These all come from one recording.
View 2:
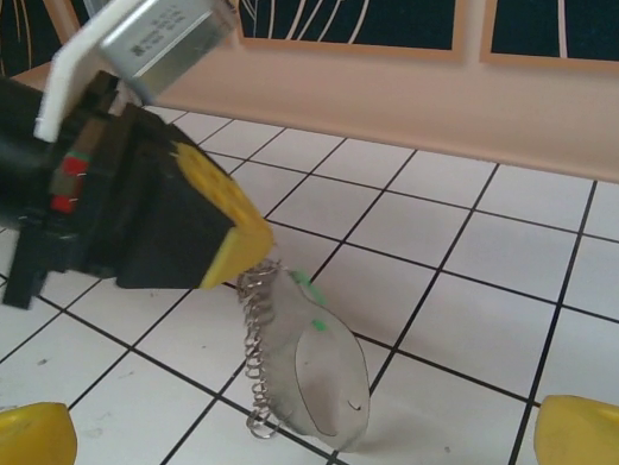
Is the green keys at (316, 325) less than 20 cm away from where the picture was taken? No
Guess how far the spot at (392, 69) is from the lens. About 60.3 cm
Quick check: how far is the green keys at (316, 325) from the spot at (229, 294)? About 20.8 cm
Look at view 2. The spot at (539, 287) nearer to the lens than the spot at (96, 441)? No
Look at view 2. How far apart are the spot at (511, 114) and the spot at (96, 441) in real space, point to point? About 53.4 cm
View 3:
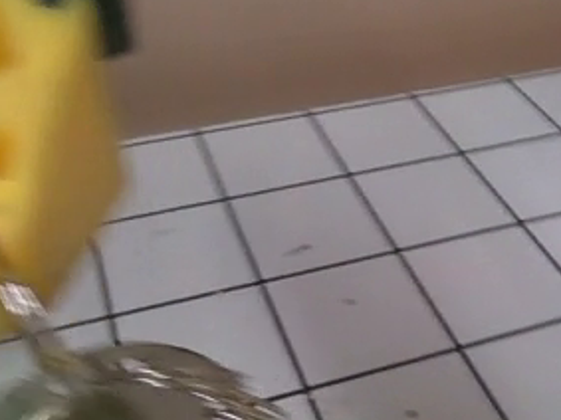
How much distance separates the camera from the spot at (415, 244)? About 55.7 cm
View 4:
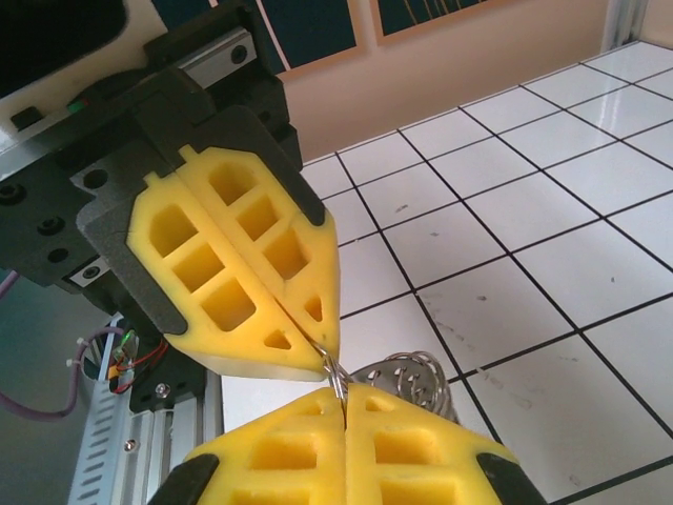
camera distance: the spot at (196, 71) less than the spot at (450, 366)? Yes
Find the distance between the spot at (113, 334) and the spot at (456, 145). About 48.7 cm
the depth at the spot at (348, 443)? About 6.6 cm
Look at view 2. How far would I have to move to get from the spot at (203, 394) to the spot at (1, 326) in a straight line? About 23.3 cm
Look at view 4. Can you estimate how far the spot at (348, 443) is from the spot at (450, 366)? About 28.9 cm
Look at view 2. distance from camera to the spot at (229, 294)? About 43.5 cm
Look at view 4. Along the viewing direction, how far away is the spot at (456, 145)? About 55.8 cm
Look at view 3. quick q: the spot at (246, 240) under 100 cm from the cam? Yes
